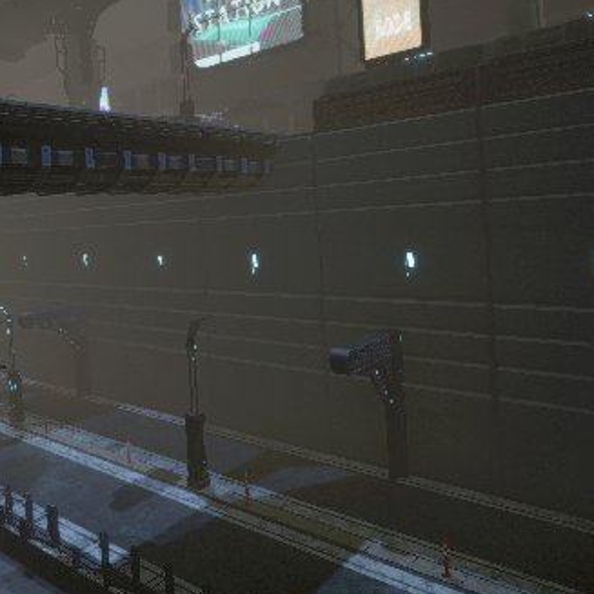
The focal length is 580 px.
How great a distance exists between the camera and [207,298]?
2526cm

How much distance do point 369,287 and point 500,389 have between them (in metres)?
5.17

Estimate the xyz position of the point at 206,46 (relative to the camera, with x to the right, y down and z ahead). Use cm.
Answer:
(-608, -1673, 3650)

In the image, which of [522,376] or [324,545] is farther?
[522,376]

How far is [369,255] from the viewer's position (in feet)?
68.2

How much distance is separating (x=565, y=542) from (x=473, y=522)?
228cm

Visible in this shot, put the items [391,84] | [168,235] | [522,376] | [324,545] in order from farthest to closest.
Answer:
[168,235]
[391,84]
[522,376]
[324,545]

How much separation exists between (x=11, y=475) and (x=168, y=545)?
8.40m

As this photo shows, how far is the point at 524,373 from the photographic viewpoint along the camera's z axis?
60.3 ft

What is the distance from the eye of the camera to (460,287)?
1921 centimetres

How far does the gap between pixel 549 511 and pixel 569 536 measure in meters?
1.33

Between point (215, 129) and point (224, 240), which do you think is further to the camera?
point (224, 240)

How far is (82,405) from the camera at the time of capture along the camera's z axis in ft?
96.4

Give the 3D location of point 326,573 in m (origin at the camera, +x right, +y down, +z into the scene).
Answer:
(0.60, 6.79, 15.72)

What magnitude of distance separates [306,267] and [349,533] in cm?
915

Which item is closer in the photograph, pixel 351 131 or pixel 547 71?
pixel 547 71

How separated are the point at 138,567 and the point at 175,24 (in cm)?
3511

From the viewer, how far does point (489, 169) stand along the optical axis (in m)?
17.9

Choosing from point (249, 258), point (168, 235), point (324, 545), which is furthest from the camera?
point (168, 235)

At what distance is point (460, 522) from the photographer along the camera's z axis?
18.1 meters

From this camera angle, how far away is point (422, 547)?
55.2 feet

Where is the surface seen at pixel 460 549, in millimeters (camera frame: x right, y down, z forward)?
(4130, 6453, 16744)

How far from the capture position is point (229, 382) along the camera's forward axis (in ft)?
83.7
